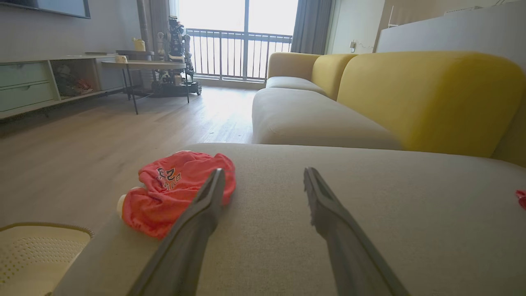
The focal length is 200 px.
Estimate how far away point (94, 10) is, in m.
2.250
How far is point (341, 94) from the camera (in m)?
1.653
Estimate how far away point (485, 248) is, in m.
0.264
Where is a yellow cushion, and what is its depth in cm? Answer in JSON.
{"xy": [289, 64], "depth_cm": 285.2}
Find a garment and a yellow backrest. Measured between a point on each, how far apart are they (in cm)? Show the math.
Garment: at (174, 177), depth ≈ 34.9 cm
Yellow backrest: at (439, 95), depth ≈ 69.6 cm
Gap across the image ≈ 82.6 cm
Depth gap = 69.6 - 34.9 = 34.7 cm
Total distance = √(gap across the image² + depth gap²) = √(82.6² + 34.7²) = 89.6 cm
